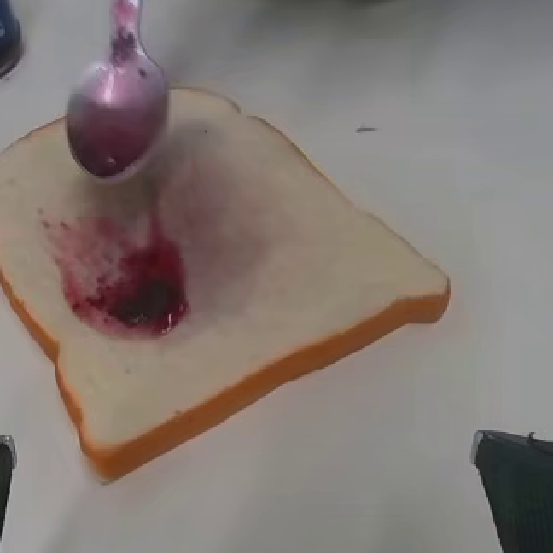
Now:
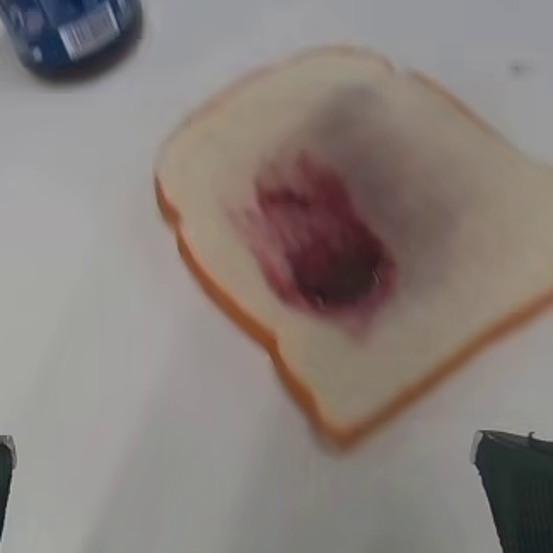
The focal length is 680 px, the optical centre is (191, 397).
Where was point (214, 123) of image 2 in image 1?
[53, 140]
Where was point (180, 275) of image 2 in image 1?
out of view
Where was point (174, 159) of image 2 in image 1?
[5, 169]
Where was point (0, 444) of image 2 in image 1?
on the gripper
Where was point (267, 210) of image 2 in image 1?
[82, 225]
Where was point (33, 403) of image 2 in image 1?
out of view
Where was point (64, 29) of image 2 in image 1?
out of view
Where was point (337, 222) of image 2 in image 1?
[149, 243]
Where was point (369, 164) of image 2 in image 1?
[194, 192]
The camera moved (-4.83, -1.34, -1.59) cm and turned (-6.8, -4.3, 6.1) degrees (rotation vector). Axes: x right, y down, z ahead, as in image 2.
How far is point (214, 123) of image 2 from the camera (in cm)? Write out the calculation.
Same point in image 1: (53, 140)
Lens distortion: small
Without the rotation = (53, 140) rotated by (6.8, 4.3, -6.1) degrees = (68, 62)
Parallax in x = 68 − 214 = -146 px
Pixels from centre = 68 − 191 = -123 px
Depth = (focal length × move right − pixels from centre × move ahead) ÷ parallax = (680 × (-4.83) − (-123) × (-1.59)) ÷ (-146) = (-3284.4 − 195.57) ÷ (-146) = -3479.97 ÷ (-146) = 23.8 cm
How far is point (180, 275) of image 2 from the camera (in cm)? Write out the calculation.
Same point in image 1: out of view, so can't triangulate
Depth ≈ 22.6 cm
